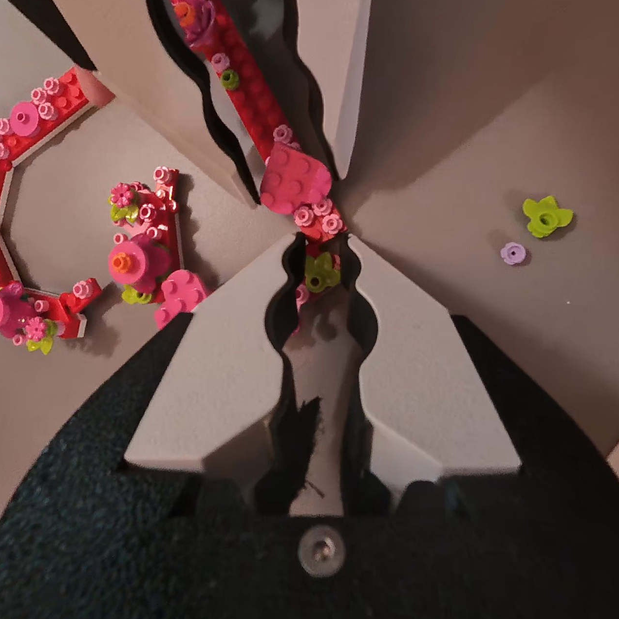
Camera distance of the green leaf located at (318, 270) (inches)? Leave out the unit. 5.6
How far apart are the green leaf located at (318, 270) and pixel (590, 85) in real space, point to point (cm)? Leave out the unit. 11.4
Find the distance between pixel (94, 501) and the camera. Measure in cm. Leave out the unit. 6.1
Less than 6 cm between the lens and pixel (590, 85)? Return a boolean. False
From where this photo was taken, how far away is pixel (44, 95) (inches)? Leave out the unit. 6.7
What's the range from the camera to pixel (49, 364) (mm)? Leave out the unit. 193
